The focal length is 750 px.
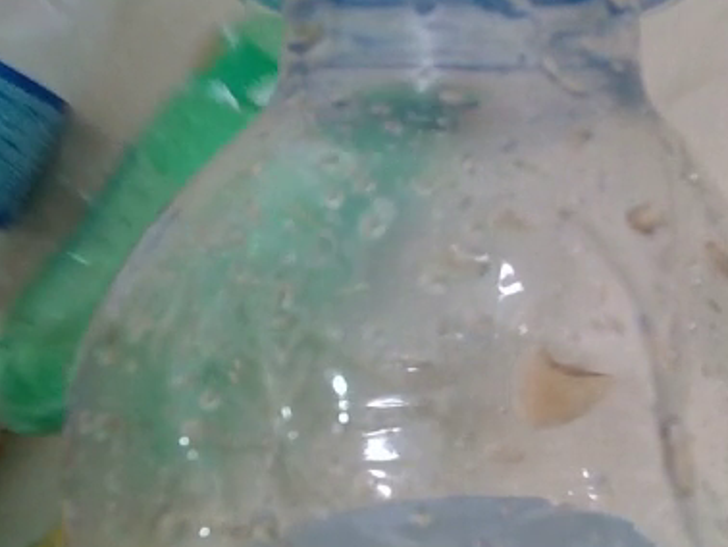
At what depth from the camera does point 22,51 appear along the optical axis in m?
0.206

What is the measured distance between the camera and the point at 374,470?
0.214 feet

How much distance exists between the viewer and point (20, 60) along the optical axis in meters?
0.207

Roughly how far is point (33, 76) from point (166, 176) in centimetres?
6.2

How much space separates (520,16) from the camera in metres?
0.078

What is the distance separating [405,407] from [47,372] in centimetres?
12.7

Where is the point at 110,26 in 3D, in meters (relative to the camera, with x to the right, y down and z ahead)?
(-0.073, -0.072, 0.237)

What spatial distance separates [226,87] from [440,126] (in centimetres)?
10.7

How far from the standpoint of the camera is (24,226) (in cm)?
23.8

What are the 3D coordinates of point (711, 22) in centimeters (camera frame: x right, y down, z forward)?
(10.0, -7.3, 21.1)

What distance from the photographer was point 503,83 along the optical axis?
8.0cm

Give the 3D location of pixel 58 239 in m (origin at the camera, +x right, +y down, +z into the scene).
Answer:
(-0.092, -0.010, 0.241)

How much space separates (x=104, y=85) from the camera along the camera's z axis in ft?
0.814

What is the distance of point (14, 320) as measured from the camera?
177mm

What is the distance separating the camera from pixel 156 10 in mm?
249
